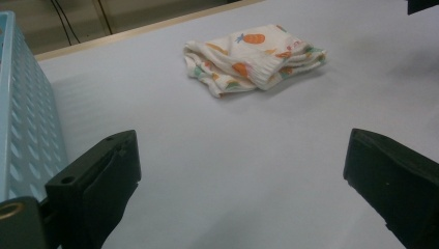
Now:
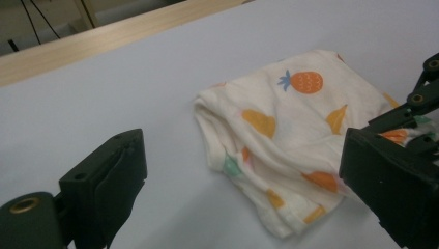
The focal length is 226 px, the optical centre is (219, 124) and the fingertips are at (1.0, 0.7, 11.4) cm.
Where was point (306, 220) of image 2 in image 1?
[229, 83]
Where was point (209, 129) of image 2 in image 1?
[190, 59]
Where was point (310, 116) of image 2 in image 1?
[251, 51]
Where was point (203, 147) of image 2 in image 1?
[186, 71]
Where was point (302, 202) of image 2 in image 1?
[227, 76]
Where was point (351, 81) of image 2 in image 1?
[283, 37]
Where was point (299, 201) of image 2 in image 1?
[226, 76]
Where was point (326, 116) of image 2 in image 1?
[263, 51]
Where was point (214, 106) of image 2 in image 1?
[194, 46]
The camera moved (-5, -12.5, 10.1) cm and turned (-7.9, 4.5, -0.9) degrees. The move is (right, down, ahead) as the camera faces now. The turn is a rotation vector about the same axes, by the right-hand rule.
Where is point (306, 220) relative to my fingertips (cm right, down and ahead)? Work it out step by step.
Match in image 1: (229, 83)
Lens distortion: small
Without the rotation = (229, 83) rotated by (7.9, -4.5, 0.9) degrees = (212, 50)
Shift in y = 50 - 220 = -170 px
Pixels from centre = 50 - 124 = -74 px
Depth = (focal length * move down - pixels from centre * move ahead) / shift = (226 * (-12.5) - (-74) * 10.1) / (-170) = (-2825 - (-747.4)) / (-170) = -2077.6 / (-170) = 12.2 cm
Right of the camera = (x - centre x) * depth / focal length = (306 - 219) * 12.2 / 226 = 4.7 cm
Down from the camera = (y - centre y) * depth / focal length = (220 - 124) * 12.2 / 226 = 5.2 cm
Offset = (right, down, depth) - fingertips = (4.7, 5.2, 12.2) - (1.0, 0.7, 11.4) = (3.7, 4.5, 0.8) cm
Between the fingers? no
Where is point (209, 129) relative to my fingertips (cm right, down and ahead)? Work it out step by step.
Match in image 1: (190, 59)
Lens distortion: small
Without the rotation = (190, 59) rotated by (7.9, -4.5, 0.9) degrees = (171, 22)
Shift in y = 22 - 129 = -107 px
Pixels from centre = 22 - 124 = -102 px
Depth = (focal length * move down - pixels from centre * move ahead) / shift = (226 * (-12.5) - (-102) * 10.1) / (-107) = (-2825 - (-1030.2)) / (-107) = -1794.8 / (-107) = 16.8 cm
Right of the camera = (x - centre x) * depth / focal length = (209 - 219) * 16.8 / 226 = -0.7 cm
Down from the camera = (y - centre y) * depth / focal length = (129 - 124) * 16.8 / 226 = 0.4 cm
Offset = (right, down, depth) - fingertips = (-0.7, 0.4, 16.8) - (1.0, 0.7, 11.4) = (-1.7, -0.3, 5.4) cm
Between the fingers? no
